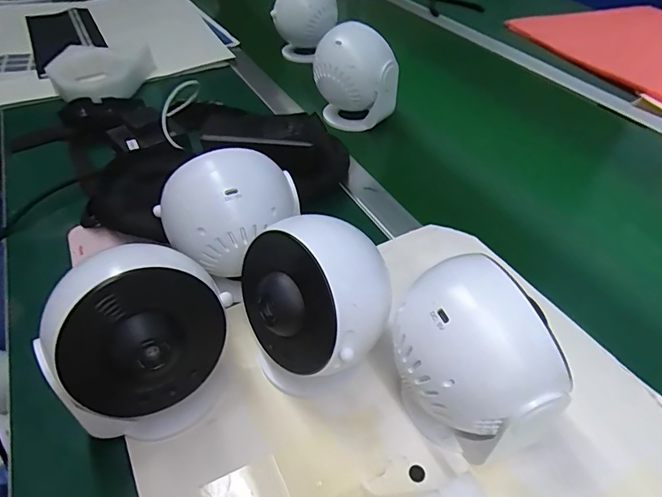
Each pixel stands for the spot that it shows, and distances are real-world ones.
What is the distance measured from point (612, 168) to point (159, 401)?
4.341 ft

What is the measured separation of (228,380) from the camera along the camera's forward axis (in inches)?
13.35

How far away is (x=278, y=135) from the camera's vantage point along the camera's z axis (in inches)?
19.44

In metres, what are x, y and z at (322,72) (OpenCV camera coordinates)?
(-0.011, -0.223, 0.577)

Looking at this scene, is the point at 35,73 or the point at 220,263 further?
the point at 35,73

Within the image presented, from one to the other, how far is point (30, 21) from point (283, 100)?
701 mm

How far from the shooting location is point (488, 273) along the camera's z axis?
271 mm

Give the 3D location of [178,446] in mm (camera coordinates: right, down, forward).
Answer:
(-104, 136, 309)

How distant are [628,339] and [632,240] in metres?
0.273

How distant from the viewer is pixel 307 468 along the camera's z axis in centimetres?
29.8

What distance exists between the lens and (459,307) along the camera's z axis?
27.1 centimetres

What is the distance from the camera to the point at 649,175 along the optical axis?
1163 millimetres

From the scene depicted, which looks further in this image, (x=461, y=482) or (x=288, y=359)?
(x=288, y=359)

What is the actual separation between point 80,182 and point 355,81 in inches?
13.39

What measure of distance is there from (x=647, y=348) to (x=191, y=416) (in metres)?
1.316

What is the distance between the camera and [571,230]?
136.9 cm

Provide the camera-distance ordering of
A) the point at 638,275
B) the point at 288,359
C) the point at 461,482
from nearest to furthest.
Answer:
the point at 461,482, the point at 288,359, the point at 638,275

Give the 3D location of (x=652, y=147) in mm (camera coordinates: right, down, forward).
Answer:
(805, -253, 1143)

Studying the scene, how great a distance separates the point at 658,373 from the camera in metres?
1.197

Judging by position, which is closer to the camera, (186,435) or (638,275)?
(186,435)

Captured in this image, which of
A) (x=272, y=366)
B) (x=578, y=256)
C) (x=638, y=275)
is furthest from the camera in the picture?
(x=578, y=256)

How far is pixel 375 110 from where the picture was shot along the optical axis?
1.986ft

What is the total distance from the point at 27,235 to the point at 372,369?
0.392 m
